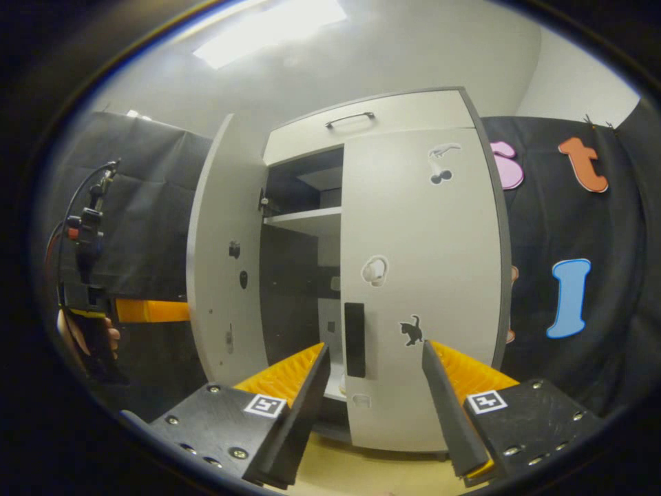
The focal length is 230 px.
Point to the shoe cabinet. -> (386, 114)
